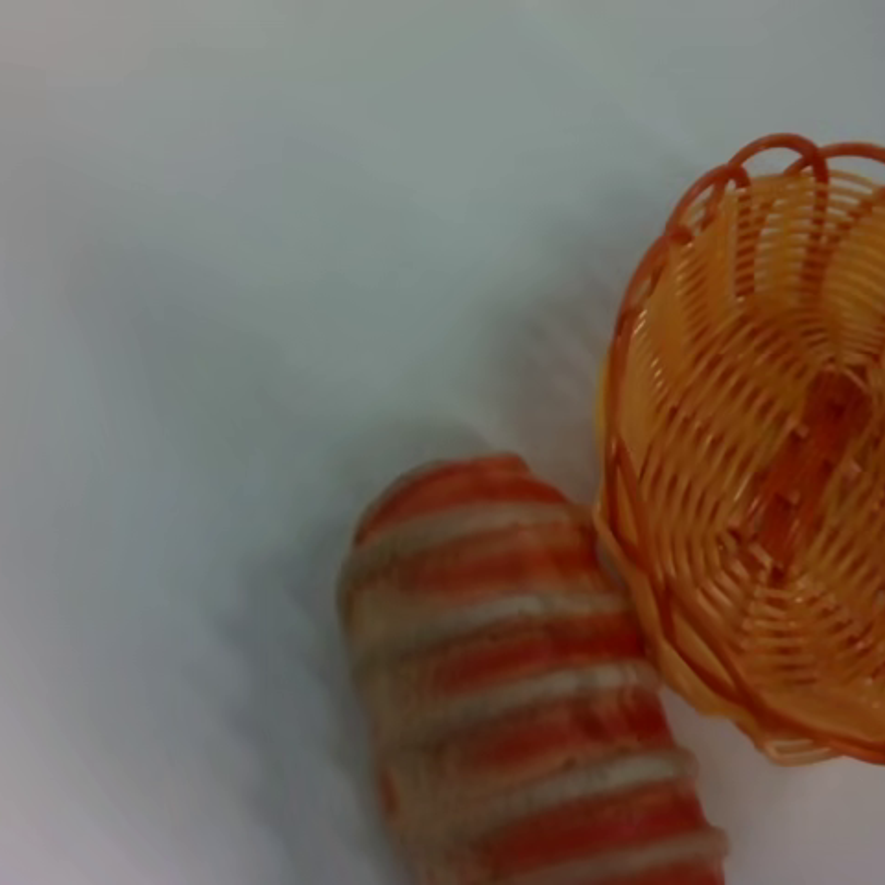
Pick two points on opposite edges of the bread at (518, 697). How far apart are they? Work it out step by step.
Physical span ≈ 5.9 cm
Endpoints: (371, 757), (643, 647)
Apparent span = √((643 − 371)² + (757 − 647)²) = 293 px
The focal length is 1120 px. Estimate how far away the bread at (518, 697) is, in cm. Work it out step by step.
Distance = focal length × physical span / apparent span = 1120 × 5.9 / 293 = 22.6 cm
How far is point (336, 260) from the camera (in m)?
0.291
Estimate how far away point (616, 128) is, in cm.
34.9
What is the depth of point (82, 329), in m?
0.259
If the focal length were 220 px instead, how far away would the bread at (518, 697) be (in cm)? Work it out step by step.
Distance = focal length × physical span / apparent span = 220 × 5.9 / 293 = 4.4 cm
